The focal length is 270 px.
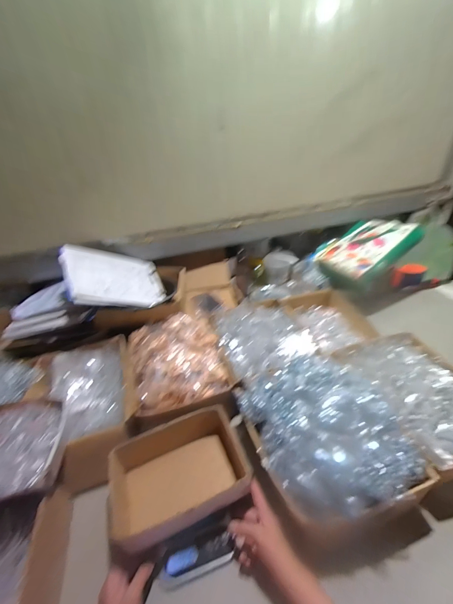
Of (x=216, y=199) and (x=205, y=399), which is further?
(x=216, y=199)

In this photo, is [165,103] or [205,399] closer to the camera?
[205,399]

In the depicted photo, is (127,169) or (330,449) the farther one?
(127,169)

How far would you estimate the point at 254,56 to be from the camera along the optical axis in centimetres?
77.9

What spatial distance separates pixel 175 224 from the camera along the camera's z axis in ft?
3.554

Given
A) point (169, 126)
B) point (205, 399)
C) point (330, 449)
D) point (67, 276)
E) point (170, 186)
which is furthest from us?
point (170, 186)

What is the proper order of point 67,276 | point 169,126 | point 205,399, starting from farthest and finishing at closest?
point 169,126
point 67,276
point 205,399

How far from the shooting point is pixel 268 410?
559 mm

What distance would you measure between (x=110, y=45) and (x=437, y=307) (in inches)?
52.58

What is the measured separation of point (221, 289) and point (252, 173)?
0.437m

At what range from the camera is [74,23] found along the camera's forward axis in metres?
0.610

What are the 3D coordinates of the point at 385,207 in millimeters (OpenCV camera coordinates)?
(692, -408, 1168)

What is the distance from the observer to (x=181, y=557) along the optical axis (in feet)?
1.618

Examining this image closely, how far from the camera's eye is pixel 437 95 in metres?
0.954

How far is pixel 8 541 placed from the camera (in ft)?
1.571

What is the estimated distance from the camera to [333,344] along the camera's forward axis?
33.46 inches

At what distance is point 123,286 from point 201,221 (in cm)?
42.6

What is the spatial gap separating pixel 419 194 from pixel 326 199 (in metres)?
0.460

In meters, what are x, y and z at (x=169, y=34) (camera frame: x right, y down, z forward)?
(-0.147, -0.689, 0.694)

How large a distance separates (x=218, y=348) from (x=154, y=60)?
0.799 m

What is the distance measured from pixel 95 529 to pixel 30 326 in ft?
1.920

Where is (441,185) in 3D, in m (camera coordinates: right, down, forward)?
(0.917, -0.495, 1.145)

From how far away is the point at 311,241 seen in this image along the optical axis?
1418mm
